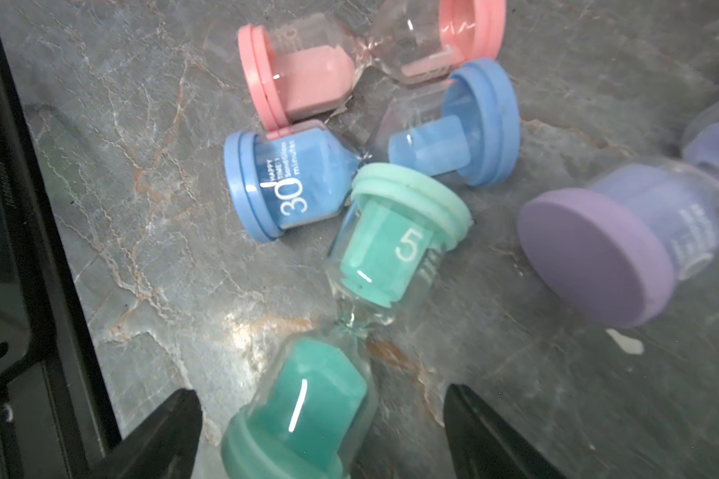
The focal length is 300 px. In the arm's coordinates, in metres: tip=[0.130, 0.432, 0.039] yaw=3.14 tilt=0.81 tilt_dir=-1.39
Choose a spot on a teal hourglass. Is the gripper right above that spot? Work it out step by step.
Teal hourglass: pixel (318, 404)
Going straight down, the gripper lands at: (324, 401)
Gap right in the picture ≈ -0.002 m
Gap up in the picture ≈ -0.001 m
Picture right, in the arm's axes = (cos(yaw), sin(yaw)) = (cos(3.14), sin(3.14)) = (-1.000, 0.002)
Picture up, in the arm's axes = (-sin(yaw), cos(yaw)) = (-0.002, -1.000)
Move = gap right × picture right + gap up × picture up = -0.002 × (-1.000, 0.002) + (-0.001) × (-0.002, -1.000) = (0.002, 0.001) m
Target = tip + move = (0.130, 0.432) + (0.002, 0.001) = (0.132, 0.433) m
Distance to move = √(0.002² + 0.001²) = 0.002 m
Lined up (within 0.02 m)? 0.002 < 0.02, so yes
